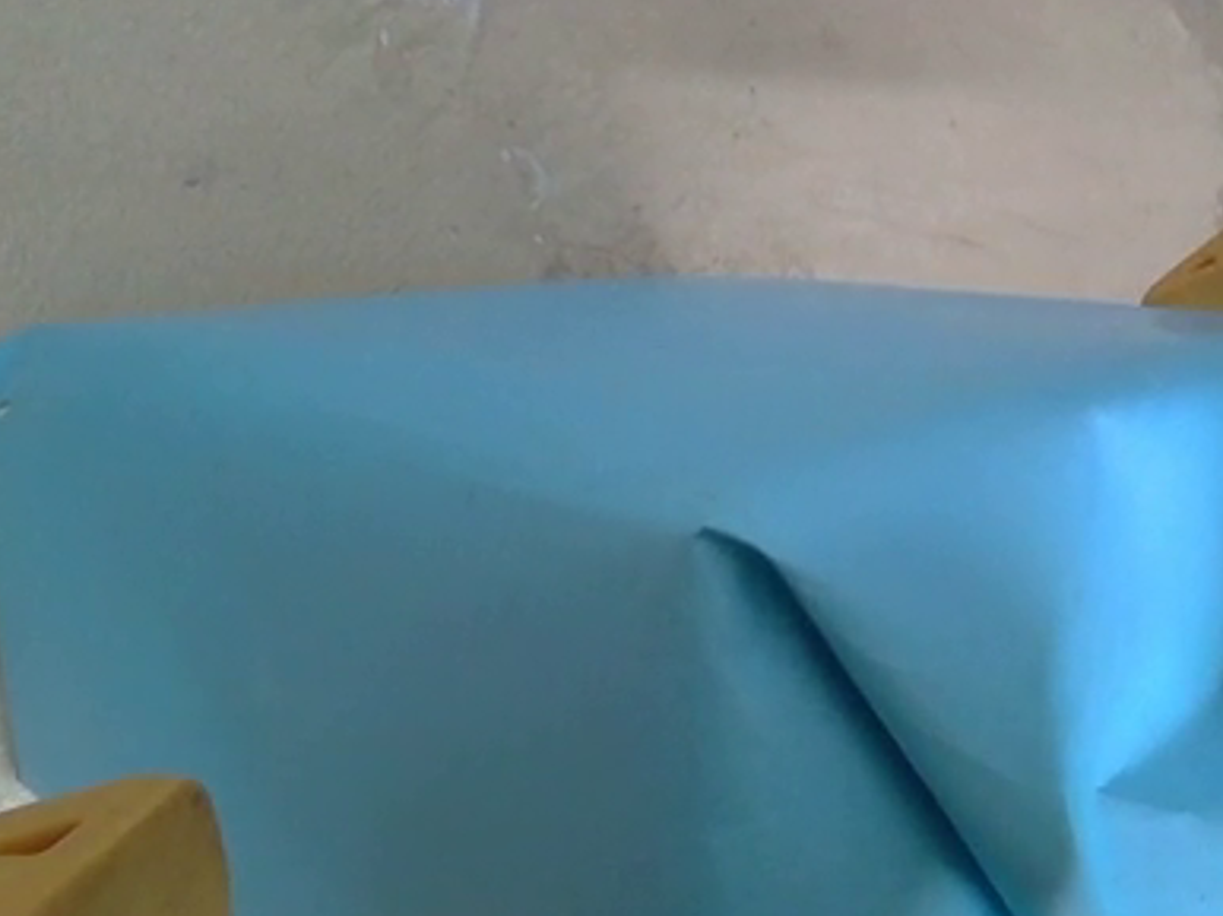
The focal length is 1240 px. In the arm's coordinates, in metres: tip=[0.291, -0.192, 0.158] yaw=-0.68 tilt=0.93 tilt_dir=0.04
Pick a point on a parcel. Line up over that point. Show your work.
Parcel: at (540, 629)
Going straight down, the gripper lands at: (726, 817)
Error right in the picture: about -0.009 m
Error up in the picture: about 0.014 m
Picture right, in the arm's axes = (cos(yaw), sin(yaw)) = (cos(-0.68), sin(-0.68)) = (0.778, -0.629)
Picture up, in the arm's axes = (-sin(yaw), cos(yaw)) = (0.629, 0.778)
Move = error right * picture right + error up * picture up = -0.009 * (0.778, -0.629) + 0.014 * (0.629, 0.778) = (0.002, 0.017) m
Target = tip + move = (0.291, -0.192) + (0.002, 0.017) = (0.293, -0.175) m
Length of the move = sqrt(0.002^2 + 0.017^2) = 0.017 m
Lined up before moving (within 0.02 m)? 0.017 < 0.02, so yes
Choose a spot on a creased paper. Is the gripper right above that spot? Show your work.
Creased paper: at (666, 660)
Going straight down, the gripper lands at: (726, 817)
Error right in the picture: about -0.009 m
Error up in the picture: about 0.013 m
Picture right, in the arm's axes = (cos(yaw), sin(yaw)) = (cos(-0.68), sin(-0.68)) = (0.778, -0.629)
Picture up, in the arm's axes = (-sin(yaw), cos(yaw)) = (0.629, 0.778)
Move = error right * picture right + error up * picture up = -0.009 * (0.778, -0.629) + 0.013 * (0.629, 0.778) = (0.001, 0.016) m
Target = tip + move = (0.291, -0.192) + (0.001, 0.016) = (0.292, -0.176) m
Length of the move = sqrt(0.001^2 + 0.016^2) = 0.016 m
Lined up (within 0.02 m)? 0.016 < 0.02, so yes
